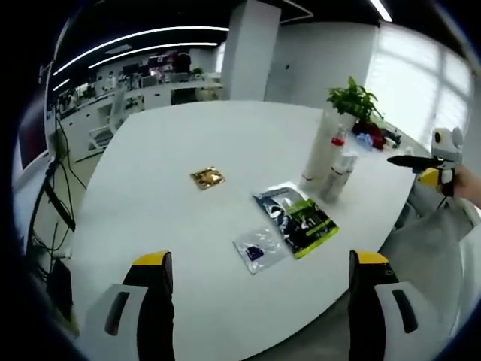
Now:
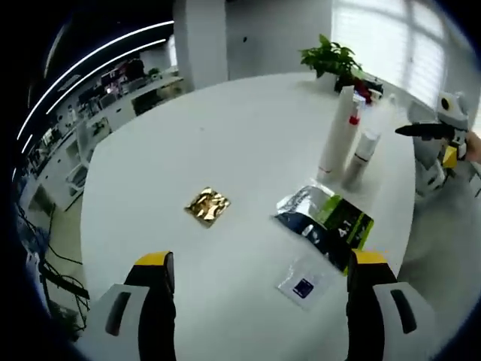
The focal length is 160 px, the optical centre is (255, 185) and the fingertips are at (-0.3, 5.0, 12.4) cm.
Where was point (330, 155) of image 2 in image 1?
[311, 165]
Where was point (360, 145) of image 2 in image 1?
[336, 160]
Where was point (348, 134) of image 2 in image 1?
[330, 152]
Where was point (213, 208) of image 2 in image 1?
[211, 180]
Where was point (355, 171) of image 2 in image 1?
[330, 183]
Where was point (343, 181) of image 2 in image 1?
[320, 191]
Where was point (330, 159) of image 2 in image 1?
[311, 168]
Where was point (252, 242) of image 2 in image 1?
[230, 208]
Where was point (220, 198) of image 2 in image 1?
[219, 175]
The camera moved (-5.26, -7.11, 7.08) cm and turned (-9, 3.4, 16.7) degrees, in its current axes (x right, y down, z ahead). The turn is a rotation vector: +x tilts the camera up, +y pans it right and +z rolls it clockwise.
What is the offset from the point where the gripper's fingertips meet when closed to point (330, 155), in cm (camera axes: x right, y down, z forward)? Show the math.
Same point in image 1: (311, 165)
Lens distortion: too large to triangulate
Depth: about 24.2 cm
Right of the camera: about 12.4 cm
Down from the camera: about -5.0 cm
Offset = (right, down, depth) - fingertips = (12.4, -5.0, 24.2) - (-0.3, 5.0, 12.4) = (12.7, -10.0, 11.8) cm
Would the fingertips close on that exact spot? no
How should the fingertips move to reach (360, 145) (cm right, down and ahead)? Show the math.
Same point in image 1: (336, 160)
Lens distortion: too large to triangulate
Depth: about 21.1 cm
Right of the camera: about 16.9 cm
Down from the camera: about -6.4 cm
Offset = (right, down, depth) - fingertips = (16.9, -6.4, 21.1) - (-0.3, 5.0, 12.4) = (17.2, -11.4, 8.7) cm
Would the fingertips close on that exact spot? no
